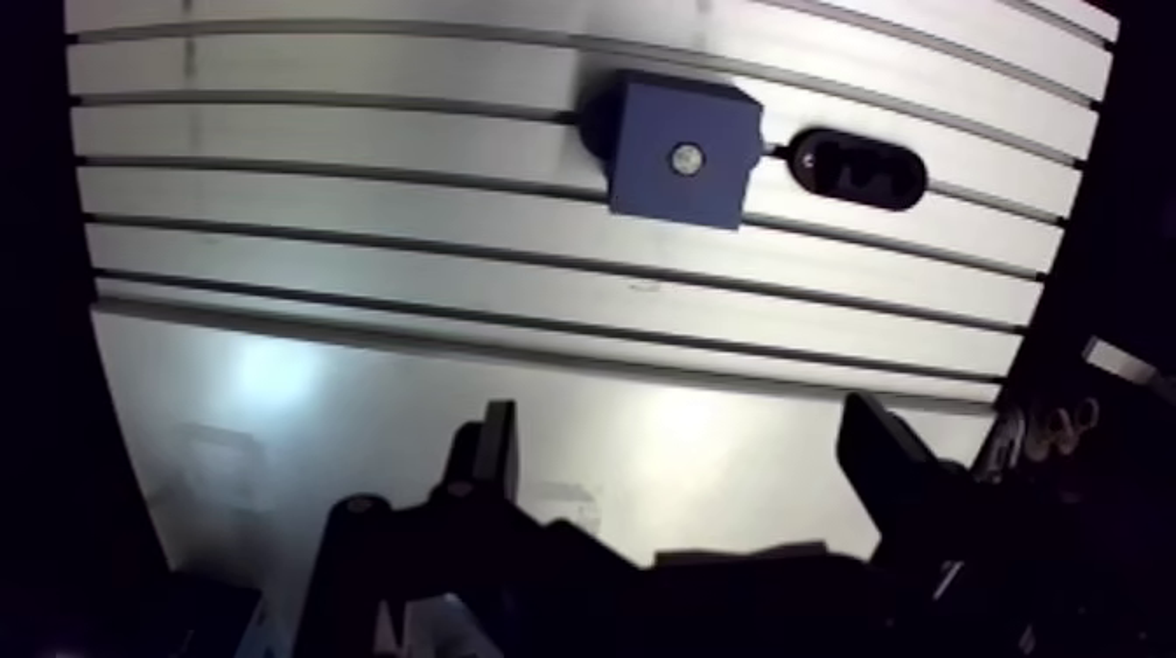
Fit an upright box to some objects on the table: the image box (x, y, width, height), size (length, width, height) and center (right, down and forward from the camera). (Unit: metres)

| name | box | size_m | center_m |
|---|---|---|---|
| black oval plastic part | [788, 130, 140, 82] | [0.098, 0.041, 0.032] | [0.180, -0.105, 0.408] |

